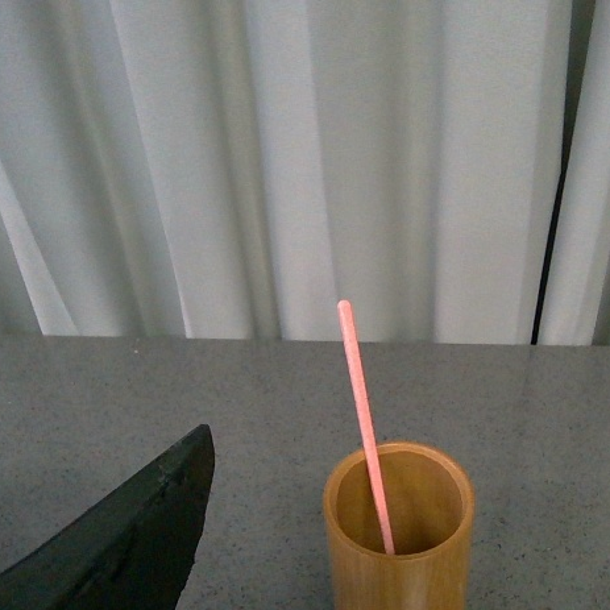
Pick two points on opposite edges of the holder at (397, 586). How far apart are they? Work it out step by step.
Physical span ≈ 7.2 cm
Opposite edges: (328, 536), (471, 536)
Span in the image = 471 - 328 = 143 px
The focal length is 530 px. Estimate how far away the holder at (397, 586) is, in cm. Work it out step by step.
Depth = focal length · physical span / span in the image = 530 · 7.2 / 143 = 26.7 cm
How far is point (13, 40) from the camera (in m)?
0.491
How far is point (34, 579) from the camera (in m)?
0.062
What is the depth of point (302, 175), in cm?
55.4
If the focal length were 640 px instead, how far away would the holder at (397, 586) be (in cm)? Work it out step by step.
Depth = focal length · physical span / span in the image = 640 · 7.2 / 143 = 32.2 cm
